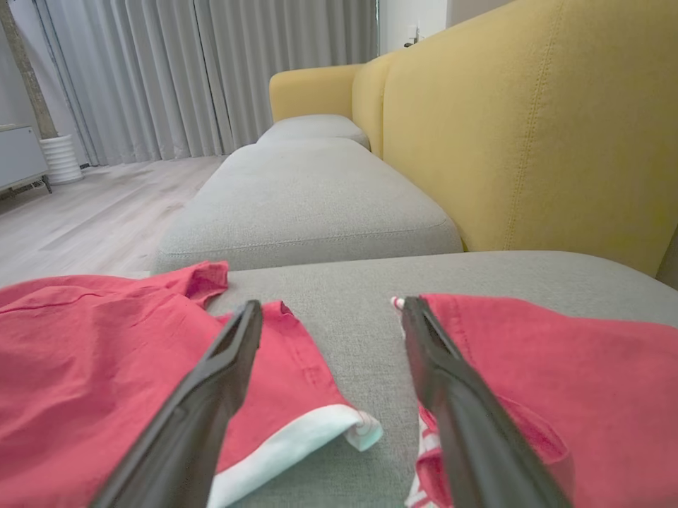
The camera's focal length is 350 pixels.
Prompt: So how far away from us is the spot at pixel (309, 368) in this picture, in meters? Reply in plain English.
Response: From the viewpoint of this photo, the spot at pixel (309, 368) is 0.22 m away.

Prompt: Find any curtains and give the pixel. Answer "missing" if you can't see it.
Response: (193, 71)

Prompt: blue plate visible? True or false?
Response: false

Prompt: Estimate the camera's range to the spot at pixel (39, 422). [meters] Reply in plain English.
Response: The distance between the lens and the spot at pixel (39, 422) is 0.18 m.

